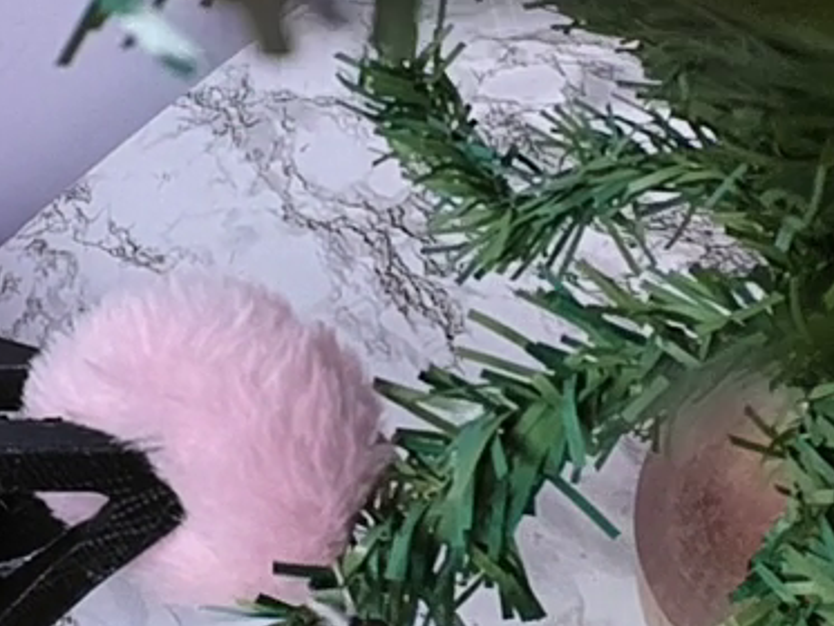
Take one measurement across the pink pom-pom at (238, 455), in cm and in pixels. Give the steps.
True size ≈ 5.1 cm
Opposite edges: (131, 294), (310, 564)
Size in pixels = √((310 - 131)² + (564 - 294)²) = 324 px
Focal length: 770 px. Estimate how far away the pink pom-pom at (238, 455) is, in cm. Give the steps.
Depth = focal length · true size / size in pixels = 770 · 5.1 / 324 = 12.1 cm
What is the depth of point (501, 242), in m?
0.17
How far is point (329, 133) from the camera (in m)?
0.49
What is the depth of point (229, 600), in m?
0.12
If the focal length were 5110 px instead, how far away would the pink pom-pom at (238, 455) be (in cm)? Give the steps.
Depth = focal length · true size / size in pixels = 5110 · 5.1 / 324 = 80.4 cm
